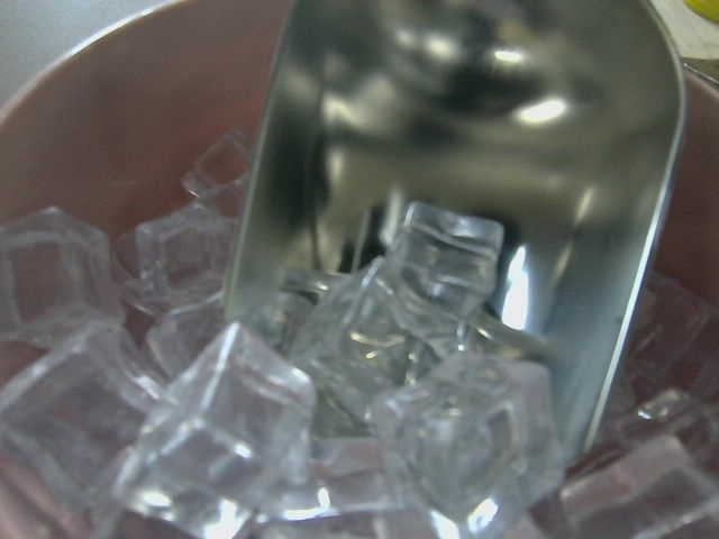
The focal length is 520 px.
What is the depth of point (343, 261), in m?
0.165
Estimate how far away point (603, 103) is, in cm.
15.4
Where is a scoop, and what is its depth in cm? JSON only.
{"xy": [525, 115], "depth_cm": 16.5}
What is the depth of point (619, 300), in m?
0.142
